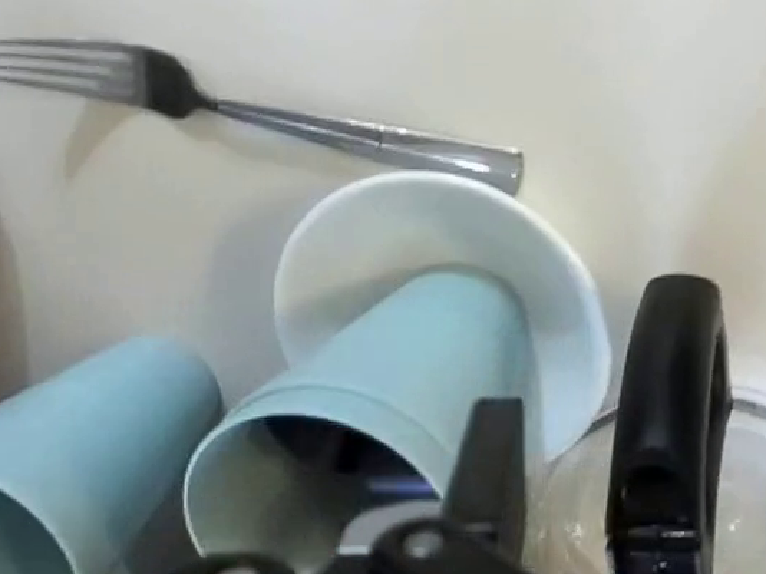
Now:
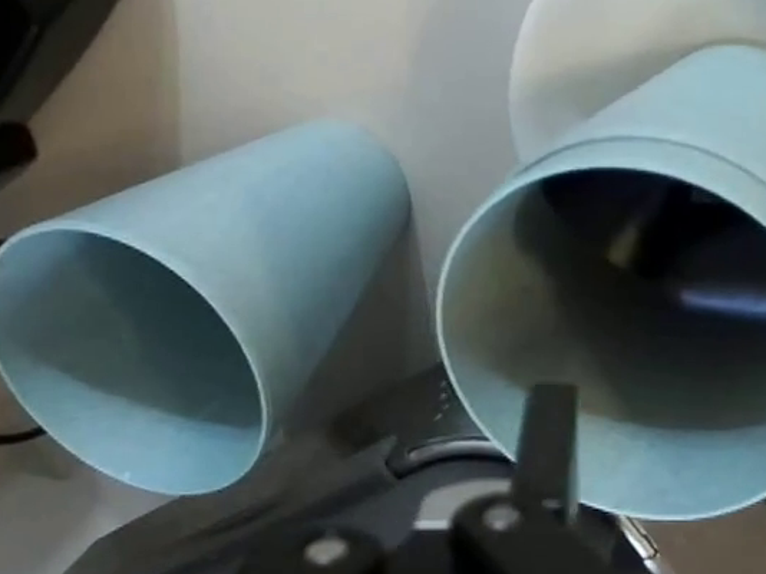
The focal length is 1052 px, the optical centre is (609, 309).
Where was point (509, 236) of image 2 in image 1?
[244, 451]
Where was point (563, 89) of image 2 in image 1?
[317, 312]
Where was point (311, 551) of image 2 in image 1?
on the gripper
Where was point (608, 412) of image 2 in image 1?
out of view
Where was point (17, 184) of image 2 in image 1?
out of view
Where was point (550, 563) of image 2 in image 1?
on the gripper
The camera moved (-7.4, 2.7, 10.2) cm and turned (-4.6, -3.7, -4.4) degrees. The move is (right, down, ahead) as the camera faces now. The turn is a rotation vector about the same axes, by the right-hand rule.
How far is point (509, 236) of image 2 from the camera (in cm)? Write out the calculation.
In image 1: (244, 451)
Lens distortion: small
With the camera's turn undone = (244, 451) rotated by (4.6, 3.7, 4.4) degrees = (314, 339)
Parallax in x = 314 − 509 = -195 px
Pixels from centre = 314 − 609 = -295 px
Depth = (focal length × move right − pixels from centre × move ahead) ÷ parallax = (1052 × (-7.4) − (-295) × 10.2) ÷ (-195) = (-7784.8 − (-3009)) ÷ (-195) = -4775.8 ÷ (-195) = 24.5 cm
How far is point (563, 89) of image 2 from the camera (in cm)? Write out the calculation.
In image 1: (317, 312)
Lens distortion: small
With the camera's turn undone = (317, 312) rotated by (4.6, 3.7, 4.4) degrees = (392, 208)
Parallax in x = 392 − 563 = -171 px
Pixels from centre = 392 − 609 = -217 px
Depth = (focal length × move right − pixels from centre × move ahead) ÷ parallax = (1052 × (-7.4) − (-217) × 10.2) ÷ (-171) = (-7784.8 − (-2213.4)) ÷ (-171) = -5571.4 ÷ (-171) = 32.6 cm
